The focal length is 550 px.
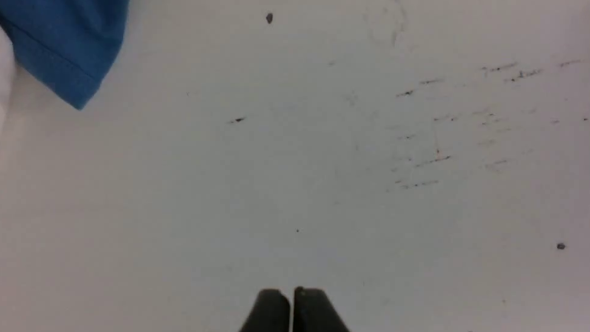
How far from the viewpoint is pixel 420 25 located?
0.888ft

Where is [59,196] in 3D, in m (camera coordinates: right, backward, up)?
(-0.107, -0.246, -0.014)

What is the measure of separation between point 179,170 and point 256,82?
55 millimetres

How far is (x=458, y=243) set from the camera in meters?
0.276

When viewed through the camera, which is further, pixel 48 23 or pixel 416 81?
pixel 416 81

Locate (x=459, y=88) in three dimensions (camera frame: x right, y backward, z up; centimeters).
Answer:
(8.1, -27.4, 3.8)

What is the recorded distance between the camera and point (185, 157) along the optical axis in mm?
255

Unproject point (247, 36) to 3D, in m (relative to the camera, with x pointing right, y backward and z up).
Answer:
(-0.022, -0.258, 0.060)

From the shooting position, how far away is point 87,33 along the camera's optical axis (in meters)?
0.225

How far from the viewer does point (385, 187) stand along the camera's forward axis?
27.0 cm

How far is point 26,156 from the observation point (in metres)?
0.244

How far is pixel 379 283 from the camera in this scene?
0.271 m

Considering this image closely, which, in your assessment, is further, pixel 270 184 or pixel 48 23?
pixel 270 184

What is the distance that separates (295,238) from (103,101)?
0.358ft

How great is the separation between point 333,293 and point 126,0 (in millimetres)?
164

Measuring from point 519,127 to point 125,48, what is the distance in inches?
7.64

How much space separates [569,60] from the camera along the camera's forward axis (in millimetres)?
282

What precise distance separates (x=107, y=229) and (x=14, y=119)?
63 millimetres

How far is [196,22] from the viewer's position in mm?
254

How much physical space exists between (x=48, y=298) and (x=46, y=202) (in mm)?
44
